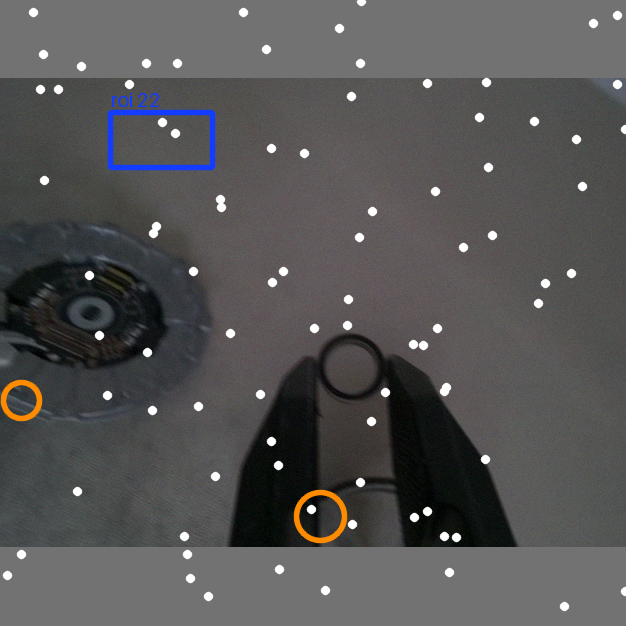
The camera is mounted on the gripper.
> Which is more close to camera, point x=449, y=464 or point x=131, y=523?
Point x=449, y=464
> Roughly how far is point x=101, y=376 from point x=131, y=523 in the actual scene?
5.2 cm
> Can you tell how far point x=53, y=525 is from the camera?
12.6 cm
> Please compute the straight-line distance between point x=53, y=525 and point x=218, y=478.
5.4 cm
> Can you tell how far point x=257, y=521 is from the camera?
6.0 cm
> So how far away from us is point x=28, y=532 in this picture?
12.4 cm
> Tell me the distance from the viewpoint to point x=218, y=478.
14.5 cm
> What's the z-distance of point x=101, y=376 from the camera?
13.6 cm
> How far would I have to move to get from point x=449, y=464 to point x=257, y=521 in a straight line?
3.4 cm
